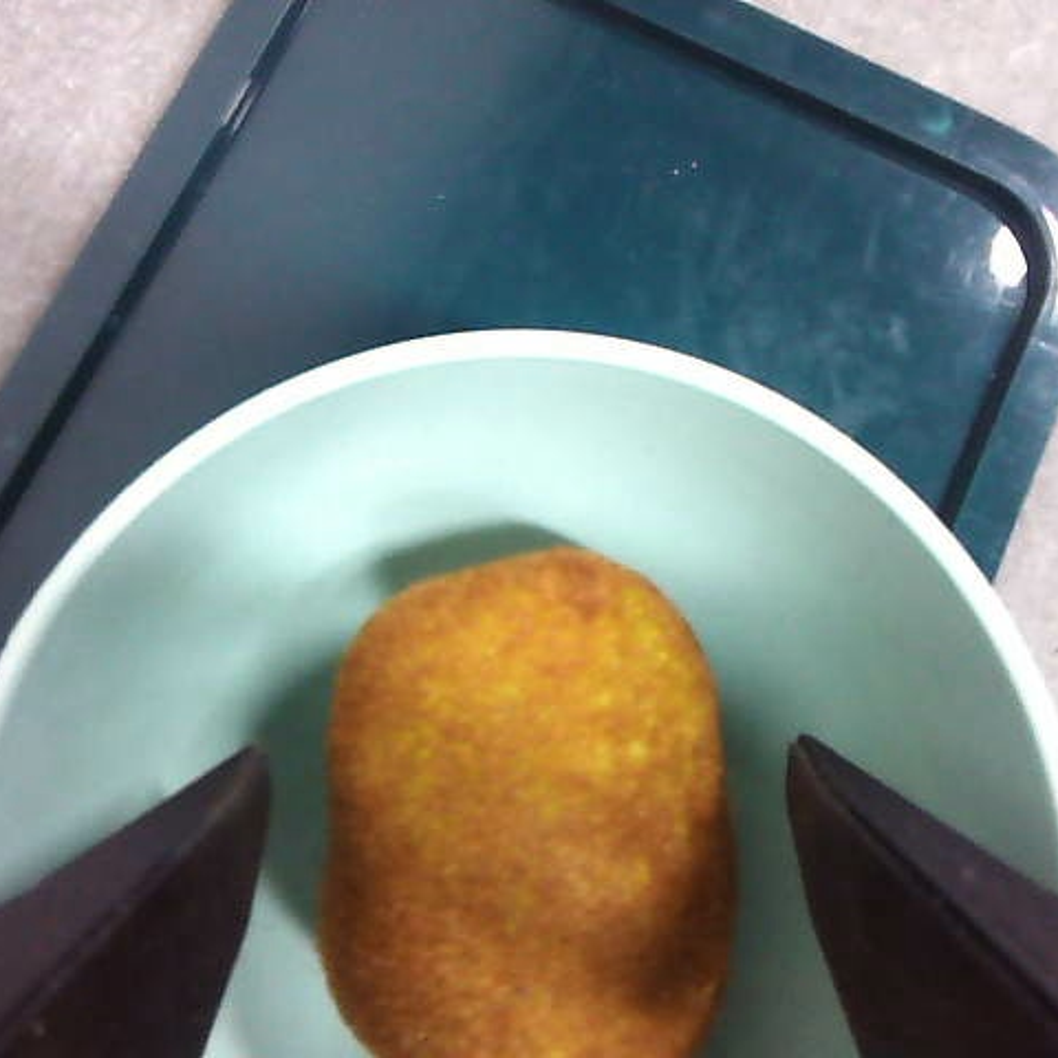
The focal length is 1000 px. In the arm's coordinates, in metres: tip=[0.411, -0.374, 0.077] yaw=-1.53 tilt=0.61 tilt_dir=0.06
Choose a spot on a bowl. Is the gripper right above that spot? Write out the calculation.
Bowl: at (186, 638)
Going straight down, the gripper lands at: (540, 770)
Gap right in the picture ~ -0.047 m
Gap up in the picture ~ 0.018 m
Picture right, in the arm's axes = (cos(yaw), sin(yaw)) = (cos(-1.53), sin(-1.53)) = (0.041, -0.999)
Picture up, in the arm's axes = (-sin(yaw), cos(yaw)) = (0.999, 0.041)
Move = gap right * picture right + gap up * picture up = -0.047 * (0.041, -0.999) + 0.018 * (0.999, 0.041) = (0.016, 0.048) m
Goal = tip + move = (0.411, -0.374) + (0.016, 0.048) = (0.427, -0.326) m
Length of the move = sqrt(0.016**2 + 0.048**2) = 0.051 m
Lined up (within 0.02 m)? 0.051 >= 0.02, so no
